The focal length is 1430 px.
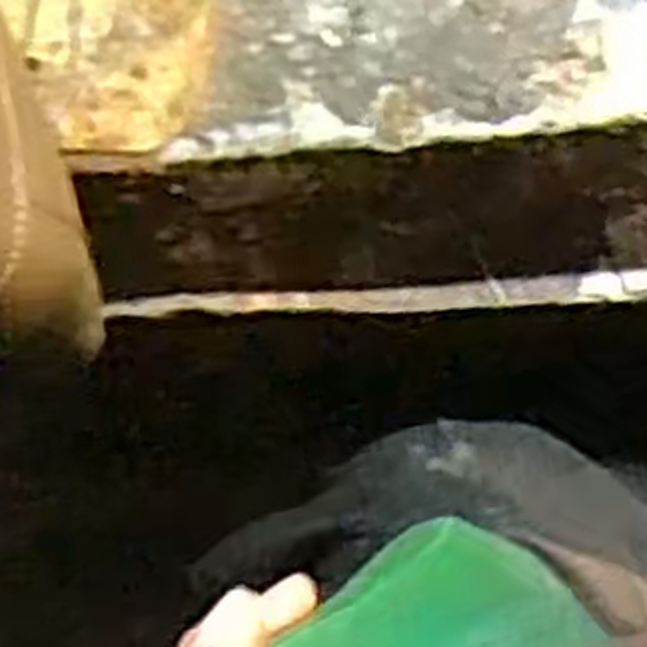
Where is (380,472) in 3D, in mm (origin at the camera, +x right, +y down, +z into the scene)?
(20, 52, 503)

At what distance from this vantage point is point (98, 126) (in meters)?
0.46

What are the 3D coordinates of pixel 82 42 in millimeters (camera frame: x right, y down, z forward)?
(-74, -87, 474)

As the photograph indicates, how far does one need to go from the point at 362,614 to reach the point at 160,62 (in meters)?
0.22

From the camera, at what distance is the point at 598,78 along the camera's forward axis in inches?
17.44

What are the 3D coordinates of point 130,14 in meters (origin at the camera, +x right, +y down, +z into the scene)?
(-0.060, -0.097, 0.478)

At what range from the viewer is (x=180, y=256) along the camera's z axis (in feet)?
1.63

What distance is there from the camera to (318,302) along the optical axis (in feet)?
1.60

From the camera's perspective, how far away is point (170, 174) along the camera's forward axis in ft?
1.51

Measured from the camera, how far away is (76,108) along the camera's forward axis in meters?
0.47

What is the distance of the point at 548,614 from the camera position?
0.35 metres

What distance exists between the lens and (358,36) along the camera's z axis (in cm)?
46.2

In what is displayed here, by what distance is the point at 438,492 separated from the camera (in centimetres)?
48.3
